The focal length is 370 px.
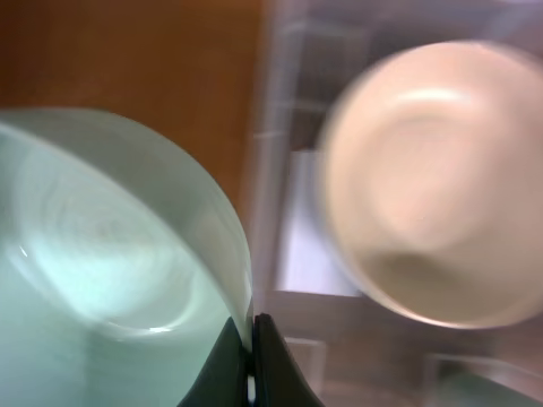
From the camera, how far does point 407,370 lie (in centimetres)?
33.8

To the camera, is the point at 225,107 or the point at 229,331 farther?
the point at 225,107

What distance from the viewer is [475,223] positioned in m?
0.32

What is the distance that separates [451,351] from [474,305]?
0.313 ft

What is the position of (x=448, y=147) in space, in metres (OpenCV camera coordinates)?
(0.152, -0.048, 0.322)

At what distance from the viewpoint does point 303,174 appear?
338mm

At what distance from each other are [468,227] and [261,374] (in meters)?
0.31

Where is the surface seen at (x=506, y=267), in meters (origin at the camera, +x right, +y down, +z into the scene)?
(0.180, 0.049, 0.289)

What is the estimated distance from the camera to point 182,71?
33.1 cm

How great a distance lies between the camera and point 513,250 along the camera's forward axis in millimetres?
294

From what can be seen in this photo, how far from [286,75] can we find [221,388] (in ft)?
1.05

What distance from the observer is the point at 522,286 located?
275 millimetres

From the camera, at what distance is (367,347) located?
1.098 feet

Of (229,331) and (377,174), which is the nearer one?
(229,331)

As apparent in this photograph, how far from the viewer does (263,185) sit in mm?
333

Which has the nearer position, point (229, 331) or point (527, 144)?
point (229, 331)

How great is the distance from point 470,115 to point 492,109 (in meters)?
0.02
